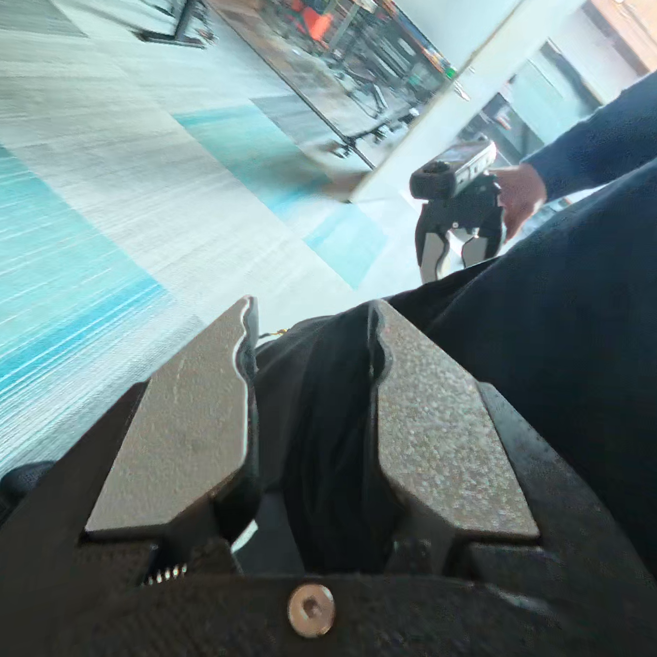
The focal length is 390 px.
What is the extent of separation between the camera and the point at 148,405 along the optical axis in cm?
8.5

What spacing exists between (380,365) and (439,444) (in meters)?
0.033

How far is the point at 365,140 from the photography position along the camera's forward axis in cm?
381.1

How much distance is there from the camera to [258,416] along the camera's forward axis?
0.331 m

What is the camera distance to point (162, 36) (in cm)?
237.3

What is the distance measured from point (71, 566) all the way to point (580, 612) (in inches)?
2.86

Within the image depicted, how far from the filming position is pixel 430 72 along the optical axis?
3859 millimetres

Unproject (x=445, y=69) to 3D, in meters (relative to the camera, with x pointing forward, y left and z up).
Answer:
(3.136, -0.907, 2.018)

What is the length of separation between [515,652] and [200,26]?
12.406 feet

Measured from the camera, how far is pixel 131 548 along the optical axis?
58 mm

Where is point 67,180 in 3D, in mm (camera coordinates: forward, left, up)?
(1348, 919, 517)

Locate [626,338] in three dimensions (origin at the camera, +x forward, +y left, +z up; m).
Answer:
(0.182, -0.135, -0.005)

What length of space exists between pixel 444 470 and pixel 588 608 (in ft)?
0.087

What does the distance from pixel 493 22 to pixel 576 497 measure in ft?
11.997

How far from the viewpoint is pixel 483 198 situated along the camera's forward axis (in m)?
0.416

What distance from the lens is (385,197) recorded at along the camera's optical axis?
329.3 cm

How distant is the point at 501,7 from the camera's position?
2754 millimetres
